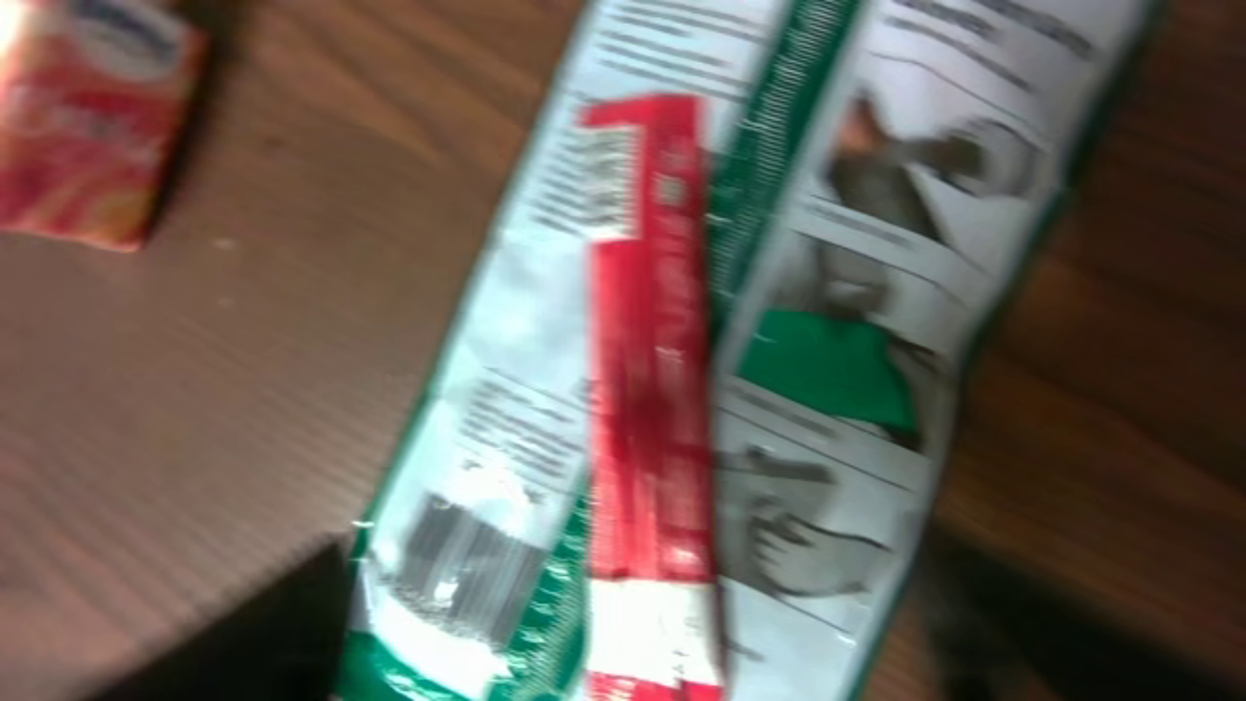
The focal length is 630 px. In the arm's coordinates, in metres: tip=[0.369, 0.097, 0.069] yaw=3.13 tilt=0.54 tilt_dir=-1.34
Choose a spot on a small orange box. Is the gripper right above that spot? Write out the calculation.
Small orange box: at (102, 57)
Going straight down, the gripper lands at: (651, 514)
Offset right in the image ≈ -0.146 m
Offset up in the image ≈ 0.117 m
Image right, in the arm's axes = (cos(yaw), sin(yaw)) = (cos(3.13), sin(3.13)) = (-1.000, 0.012)
Image up, in the arm's axes = (-sin(yaw), cos(yaw)) = (-0.012, -1.000)
Move = offset right × image right + offset up × image up = -0.146 × (-1.000, 0.012) + 0.117 × (-0.012, -1.000) = (0.145, -0.119) m
Goal = tip + move = (0.369, 0.097) + (0.145, -0.119) = (0.514, -0.022) m
Distance to move = √(0.145² + (-0.119)²) = 0.188 m
Lined up (within 0.02 m)? 0.188 ≥ 0.02, so no
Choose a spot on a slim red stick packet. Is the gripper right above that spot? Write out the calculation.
Slim red stick packet: at (655, 655)
Going straight down, the gripper lands at: (651, 514)
Offset right in the image ≈ 0.000 m
Offset up in the image ≈ -0.036 m
Image right, in the arm's axes = (cos(yaw), sin(yaw)) = (cos(3.13), sin(3.13)) = (-1.000, 0.012)
Image up, in the arm's axes = (-sin(yaw), cos(yaw)) = (-0.012, -1.000)
Move = offset right × image right + offset up × image up = 0.000 × (-1.000, 0.012) + (-0.036) × (-0.012, -1.000) = (0.000, 0.036) m
Goal = tip + move = (0.369, 0.097) + (0.000, 0.036) = (0.369, 0.133) m
Distance to move = √(0.000² + 0.036²) = 0.036 m
Lined up (within 0.02 m)? 0.036 ≥ 0.02, so no
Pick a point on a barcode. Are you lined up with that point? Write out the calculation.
Barcode: at (612, 178)
Going straight down, the gripper lands at: (651, 514)
Offset right in the image ≈ -0.010 m
Offset up in the image ≈ 0.083 m
Image right, in the arm's axes = (cos(yaw), sin(yaw)) = (cos(3.13), sin(3.13)) = (-1.000, 0.012)
Image up, in the arm's axes = (-sin(yaw), cos(yaw)) = (-0.012, -1.000)
Move = offset right × image right + offset up × image up = -0.010 × (-1.000, 0.012) + 0.083 × (-0.012, -1.000) = (0.009, -0.083) m
Goal = tip + move = (0.369, 0.097) + (0.009, -0.083) = (0.378, 0.014) m
Distance to move = √(0.009² + (-0.083)²) = 0.083 m
Lined up (within 0.02 m)? 0.083 ≥ 0.02, so no
